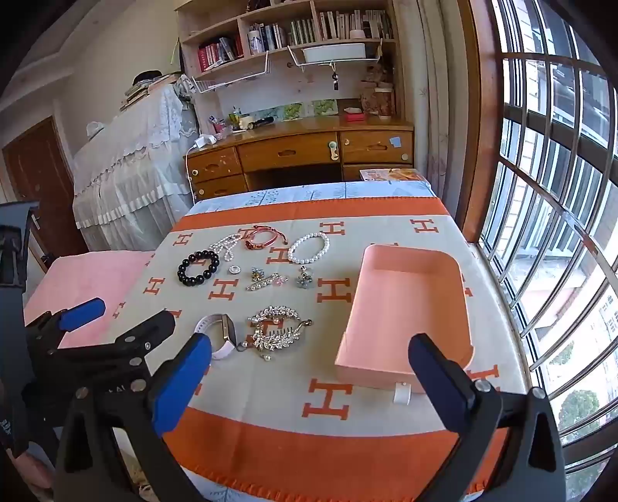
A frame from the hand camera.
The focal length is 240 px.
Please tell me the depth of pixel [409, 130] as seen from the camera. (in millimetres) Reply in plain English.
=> The depth of pixel [409, 130] is 839 mm.
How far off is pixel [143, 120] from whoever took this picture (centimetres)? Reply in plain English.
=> Measured from the camera, pixel [143, 120] is 98.9 cm away.
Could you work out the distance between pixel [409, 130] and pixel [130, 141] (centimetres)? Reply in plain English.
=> The real-world distance between pixel [409, 130] and pixel [130, 141] is approximately 161.4 cm.
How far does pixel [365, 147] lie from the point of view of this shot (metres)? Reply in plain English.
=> The range from the camera to pixel [365, 147] is 0.936 m.
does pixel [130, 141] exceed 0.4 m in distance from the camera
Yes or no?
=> Yes
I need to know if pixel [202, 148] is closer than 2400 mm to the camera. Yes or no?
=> Yes
